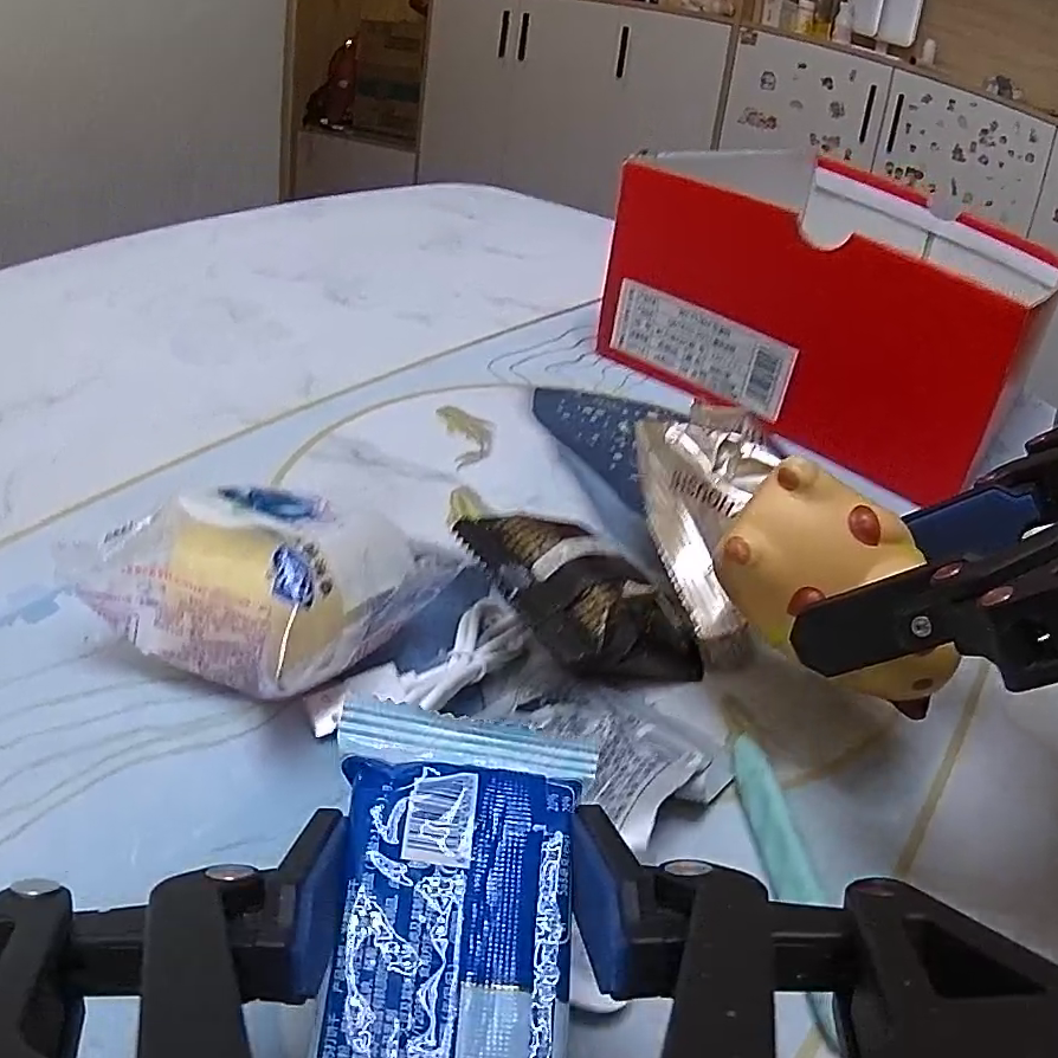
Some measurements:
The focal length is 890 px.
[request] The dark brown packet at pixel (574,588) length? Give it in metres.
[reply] close to 0.071 m
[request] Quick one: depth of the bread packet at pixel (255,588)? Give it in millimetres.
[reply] The depth is 214 mm.
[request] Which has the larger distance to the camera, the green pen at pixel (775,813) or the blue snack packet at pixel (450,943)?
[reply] The green pen is deeper.
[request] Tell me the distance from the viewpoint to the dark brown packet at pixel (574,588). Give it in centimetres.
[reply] Roughly 22.9 cm.
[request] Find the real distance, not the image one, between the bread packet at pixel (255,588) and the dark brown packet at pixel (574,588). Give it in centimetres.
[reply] Around 8.2 cm, point to point.
